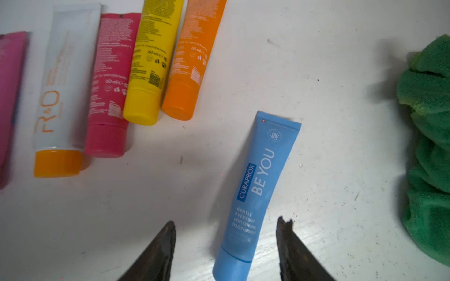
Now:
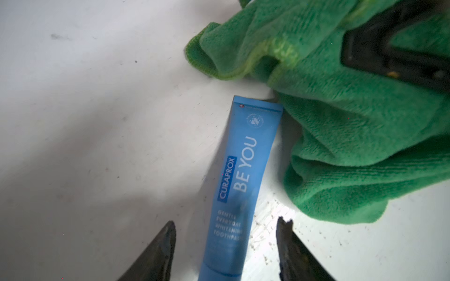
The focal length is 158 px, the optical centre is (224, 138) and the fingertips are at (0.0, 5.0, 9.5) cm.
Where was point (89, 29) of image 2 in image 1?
[292, 43]
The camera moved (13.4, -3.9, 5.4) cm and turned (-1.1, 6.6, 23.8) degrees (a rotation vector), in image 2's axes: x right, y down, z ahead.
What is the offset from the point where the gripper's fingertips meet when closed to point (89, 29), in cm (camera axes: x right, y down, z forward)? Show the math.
Same point in image 1: (292, 43)
Lens distortion: small
Without the rotation = (292, 43) rotated by (1.1, -6.6, -23.8) degrees = (229, 26)
Disparity in x = 229 − 89 = 140 px
Pixels from centre = 229 − 224 = 5 px
Depth = (focal length × move right − pixels from centre × move ahead) ÷ disparity = (158 × 13.4 − 5 × 5.4) ÷ 140 = (2117.2 − 27) ÷ 140 = 2090.2 ÷ 140 = 14.9 cm
Right of the camera ≈ -12.8 cm
Down from the camera ≈ -9.7 cm
From the fingertips = (right, down, depth) − fingertips = (-12.8, -9.7, 14.9) − (0.0, 5.0, 9.5) = (-12.8, -14.7, 5.4) cm
Between the fingers? no
